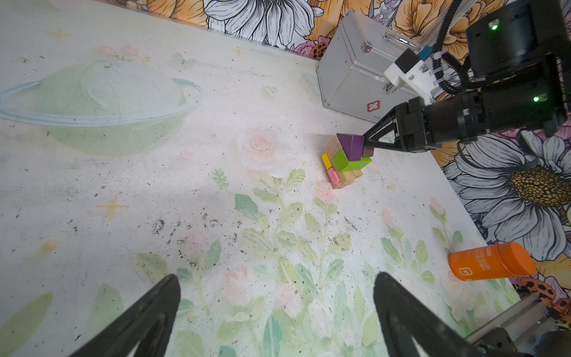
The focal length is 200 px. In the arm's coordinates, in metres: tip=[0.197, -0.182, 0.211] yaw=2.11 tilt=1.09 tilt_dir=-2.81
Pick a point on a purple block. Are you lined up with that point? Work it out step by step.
Purple block: at (351, 142)
Spot straight below the gripper: (217, 304)
Error right in the picture ≈ 0.176 m
Error up in the picture ≈ 0.221 m
Picture right, in the arm's axes = (cos(yaw), sin(yaw)) = (cos(2.11), sin(2.11)) = (-0.513, 0.858)
Picture up, in the arm's axes = (-sin(yaw), cos(yaw)) = (-0.858, -0.513)
Move = error right × picture right + error up × picture up = 0.176 × (-0.513, 0.858) + 0.221 × (-0.858, -0.513) = (-0.280, 0.038) m
Goal = tip + move = (0.197, -0.182) + (-0.280, 0.038) = (-0.083, -0.144) m
Length of the move = √((-0.280)² + 0.038²) = 0.283 m
Lined up (within 0.02 m)? 0.283 ≥ 0.02, so no
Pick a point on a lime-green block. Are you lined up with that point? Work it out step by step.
Lime-green block: at (343, 165)
Spot straight below the gripper: (217, 304)
Error right in the picture ≈ 0.179 m
Error up in the picture ≈ 0.196 m
Picture right, in the arm's axes = (cos(yaw), sin(yaw)) = (cos(2.11), sin(2.11)) = (-0.513, 0.858)
Picture up, in the arm's axes = (-sin(yaw), cos(yaw)) = (-0.858, -0.513)
Move = error right × picture right + error up × picture up = 0.179 × (-0.513, 0.858) + 0.196 × (-0.858, -0.513) = (-0.260, 0.053) m
Goal = tip + move = (0.197, -0.182) + (-0.260, 0.053) = (-0.063, -0.129) m
Length of the move = √((-0.260)² + 0.053²) = 0.265 m
Lined up (within 0.02 m)? 0.265 ≥ 0.02, so no
